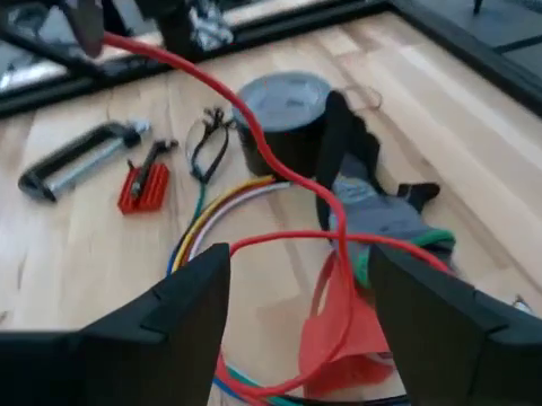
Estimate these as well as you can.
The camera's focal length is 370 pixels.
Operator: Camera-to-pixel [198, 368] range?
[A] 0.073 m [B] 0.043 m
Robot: A
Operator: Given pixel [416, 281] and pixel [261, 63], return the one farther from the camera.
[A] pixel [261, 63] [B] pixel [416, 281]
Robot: A
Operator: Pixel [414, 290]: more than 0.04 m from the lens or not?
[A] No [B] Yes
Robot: B
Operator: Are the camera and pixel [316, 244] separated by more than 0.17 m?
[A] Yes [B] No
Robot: A
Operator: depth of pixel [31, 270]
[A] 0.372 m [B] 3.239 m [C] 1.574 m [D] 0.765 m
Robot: A
